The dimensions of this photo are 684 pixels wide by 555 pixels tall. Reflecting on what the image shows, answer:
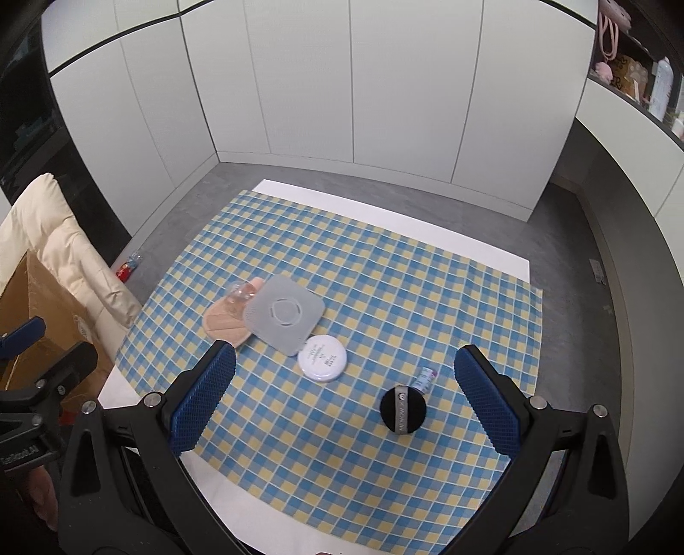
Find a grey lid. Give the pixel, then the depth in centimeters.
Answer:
(284, 314), 30.0 centimeters

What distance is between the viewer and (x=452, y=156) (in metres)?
0.98

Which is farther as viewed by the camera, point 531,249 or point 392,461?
point 531,249

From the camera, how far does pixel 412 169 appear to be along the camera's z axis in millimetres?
1114

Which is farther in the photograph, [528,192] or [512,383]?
[528,192]

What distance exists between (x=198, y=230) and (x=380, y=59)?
107.8 centimetres

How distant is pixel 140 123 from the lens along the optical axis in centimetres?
81.1

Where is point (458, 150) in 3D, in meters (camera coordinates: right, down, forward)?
(0.482, -0.498, 0.949)

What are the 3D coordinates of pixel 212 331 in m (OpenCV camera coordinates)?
(-0.156, 0.075, 0.281)

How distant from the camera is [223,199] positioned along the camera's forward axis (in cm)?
122.3

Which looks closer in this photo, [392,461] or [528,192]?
[392,461]

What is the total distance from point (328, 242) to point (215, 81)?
4.145ft

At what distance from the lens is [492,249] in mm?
392

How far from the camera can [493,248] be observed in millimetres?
392

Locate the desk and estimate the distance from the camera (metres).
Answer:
(385, 222), 0.435 metres

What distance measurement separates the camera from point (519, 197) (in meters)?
0.98

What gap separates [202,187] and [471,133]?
139.7 cm

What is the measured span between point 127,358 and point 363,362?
0.36m

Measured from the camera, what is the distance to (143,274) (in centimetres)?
96.6
